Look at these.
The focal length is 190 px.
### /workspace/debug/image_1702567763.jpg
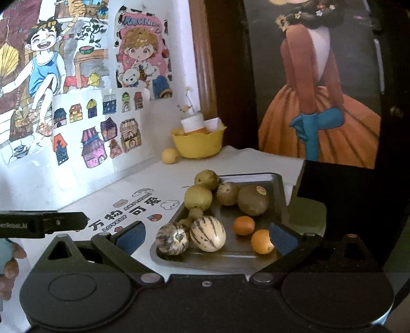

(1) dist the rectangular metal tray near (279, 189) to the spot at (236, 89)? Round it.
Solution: around 66 cm
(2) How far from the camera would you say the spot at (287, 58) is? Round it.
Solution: around 67 cm
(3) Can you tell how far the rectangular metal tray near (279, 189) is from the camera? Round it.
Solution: around 37 cm
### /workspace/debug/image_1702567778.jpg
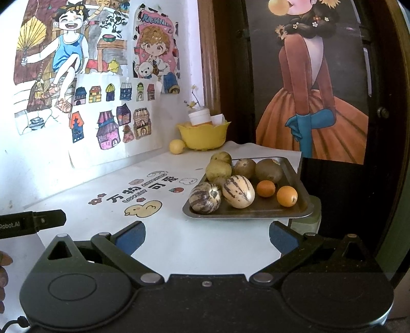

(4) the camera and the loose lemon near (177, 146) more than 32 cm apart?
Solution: yes
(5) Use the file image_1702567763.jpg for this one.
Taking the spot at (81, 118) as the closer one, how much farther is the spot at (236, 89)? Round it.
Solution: around 43 cm
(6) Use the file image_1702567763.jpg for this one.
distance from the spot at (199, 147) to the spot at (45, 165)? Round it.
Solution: around 48 cm
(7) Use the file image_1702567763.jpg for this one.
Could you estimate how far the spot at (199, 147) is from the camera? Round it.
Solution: around 63 cm
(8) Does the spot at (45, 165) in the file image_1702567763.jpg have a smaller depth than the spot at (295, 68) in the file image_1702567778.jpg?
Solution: yes
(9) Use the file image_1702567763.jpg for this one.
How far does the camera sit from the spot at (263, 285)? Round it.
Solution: around 5 cm
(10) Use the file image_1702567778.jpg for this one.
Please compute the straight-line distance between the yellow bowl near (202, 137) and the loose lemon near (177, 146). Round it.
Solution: around 10 cm
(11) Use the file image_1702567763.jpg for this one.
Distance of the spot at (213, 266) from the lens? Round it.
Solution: around 24 cm
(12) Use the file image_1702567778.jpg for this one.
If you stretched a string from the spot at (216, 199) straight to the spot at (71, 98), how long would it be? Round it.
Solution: around 44 cm
